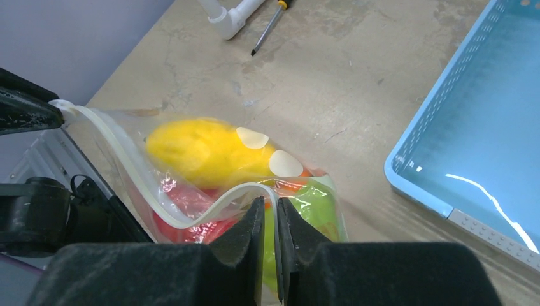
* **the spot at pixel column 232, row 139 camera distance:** 23 cm
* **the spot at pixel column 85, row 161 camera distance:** 50 cm
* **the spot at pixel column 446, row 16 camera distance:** 37 cm
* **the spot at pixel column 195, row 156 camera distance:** 22 cm
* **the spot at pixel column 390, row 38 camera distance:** 39 cm
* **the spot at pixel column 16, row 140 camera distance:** 55 cm
